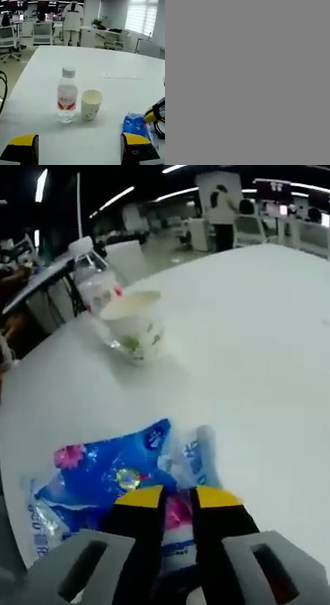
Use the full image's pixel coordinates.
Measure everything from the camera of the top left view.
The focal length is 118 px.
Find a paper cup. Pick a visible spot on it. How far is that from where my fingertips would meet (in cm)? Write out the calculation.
Where the fingertips would meet: at (77, 129), depth ≈ 12.4 cm
Paper cup: at (91, 104), depth ≈ 32.8 cm
Forward = object depth - fingertip depth = 32.8 - 12.4 = 20.4 cm
Right of the fingertips ≈ 3.8 cm
Down from the fingertips ≈ 0.8 cm
Straight-line distance = √(forward² + right² + down²) = √(20.4² + 3.8² + 0.8²) = 20.8 cm
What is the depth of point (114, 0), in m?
4.828
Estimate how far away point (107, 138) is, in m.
0.320
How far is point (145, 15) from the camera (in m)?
3.097
